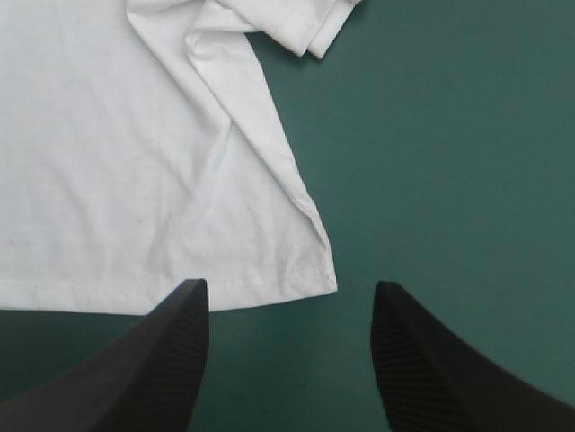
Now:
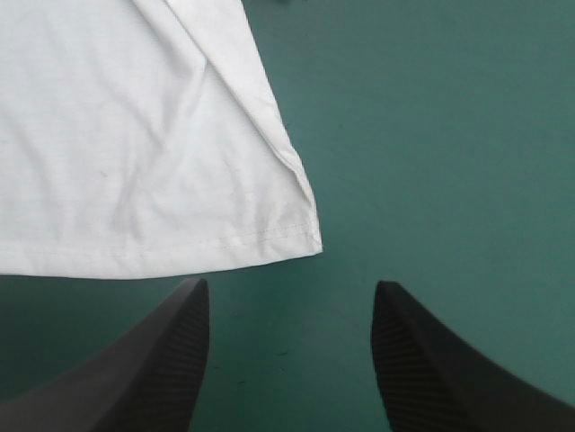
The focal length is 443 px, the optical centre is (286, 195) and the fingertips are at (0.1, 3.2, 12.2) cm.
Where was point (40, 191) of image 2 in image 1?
[83, 235]
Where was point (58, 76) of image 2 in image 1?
[100, 135]
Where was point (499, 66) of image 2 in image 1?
[502, 122]
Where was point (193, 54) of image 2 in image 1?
[219, 115]
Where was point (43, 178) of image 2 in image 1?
[85, 224]
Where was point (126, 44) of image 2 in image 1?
[160, 106]
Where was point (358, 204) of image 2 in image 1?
[370, 247]
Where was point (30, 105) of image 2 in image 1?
[74, 160]
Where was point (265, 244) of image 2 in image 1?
[285, 283]
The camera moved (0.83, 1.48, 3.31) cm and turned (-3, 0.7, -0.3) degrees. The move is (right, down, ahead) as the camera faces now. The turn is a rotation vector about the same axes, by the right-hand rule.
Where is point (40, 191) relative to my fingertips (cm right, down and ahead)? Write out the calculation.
Same point in image 1: (83, 235)
Lens distortion: small
Corrected for the turn = (83, 235) rotated by (3, -0.7, 0.3) degrees = (77, 211)
Shift in x = 77 − 40 = 37 px
Pixels from centre = 77 − 286 = -209 px
Depth = (focal length × move right − pixels from centre × move ahead) / shift = (443 × 0.83 − (-209) × 3.31) / 37 = (367.69 − (-691.79)) / 37 = 1059.48 / 37 = 28.6 cm
Right of the camera ≈ -15.7 cm
Down from the camera ≈ -0.3 cm
From the fingertips = (right, down, depth) − fingertips = (-15.7, -0.3, 28.6) − (0.1, 3.2, 12.2) = (-15.8, -3.5, 16.4) cm
Between the fingers? no
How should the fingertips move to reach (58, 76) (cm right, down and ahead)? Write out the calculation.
Same point in image 1: (100, 135)
Lens distortion: small
Corrected for the turn = (100, 135) rotated by (3, -0.7, 0.3) degrees = (92, 110)
Shift in x = 92 − 58 = 34 px
Pixels from centre = 92 − 286 = -194 px
Depth = (focal length × move right − pixels from centre × move ahead) / shift = (443 × 0.83 − (-194) × 3.31) / 34 = (367.69 − (-642.14)) / 34 = 1009.83 / 34 = 29.7 cm
Right of the camera ≈ -15.1 cm
Down from the camera ≈ -7.8 cm
From the fingertips = (right, down, depth) − fingertips = (-15.1, -7.8, 29.7) − (0.1, 3.2, 12.2) = (-15.2, -11.0, 17.5) cm
Between the fingers? no
